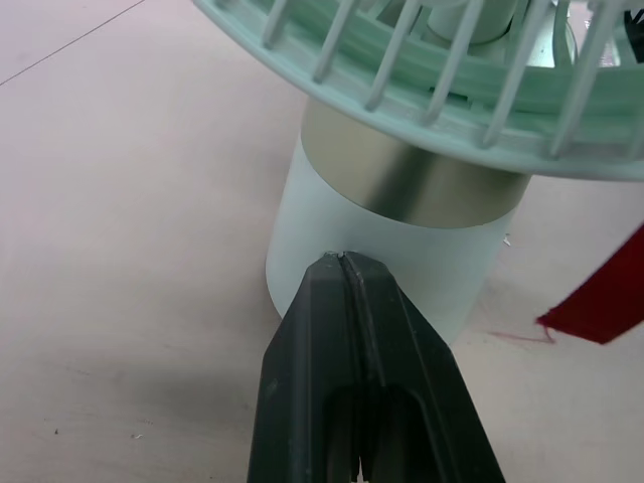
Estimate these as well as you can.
Operator: What is the depth value of the point at (196, 201)?
Robot: ~6.6 inches
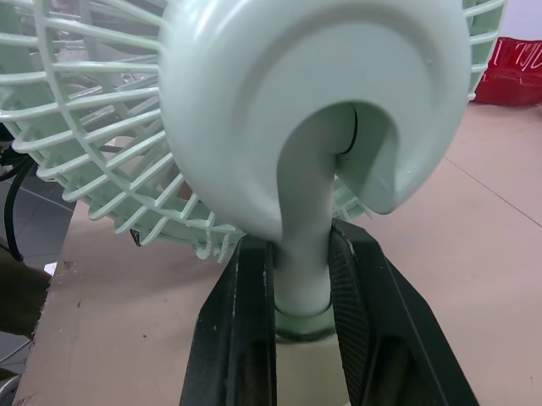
Operator: What is the depth value of the point at (88, 46)?
Robot: ~2.6 inches
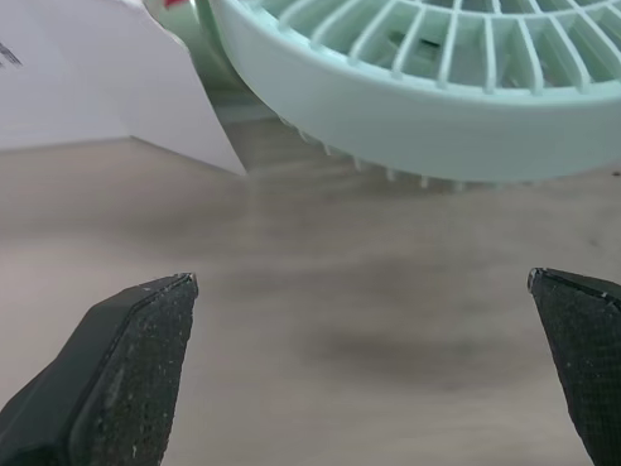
Operator: What is the depth value of the point at (112, 363)?
Robot: ~2.6 inches
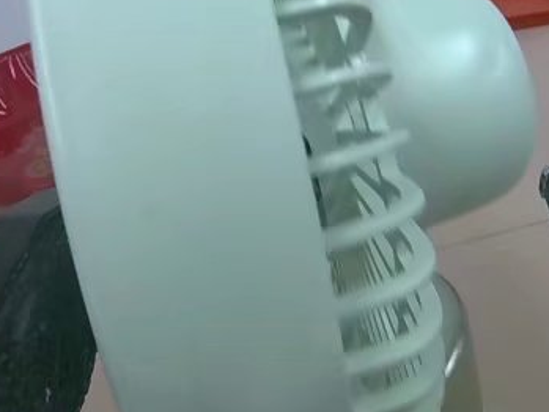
Operator: What is the depth value of the point at (44, 99)?
Robot: ~2.3 inches
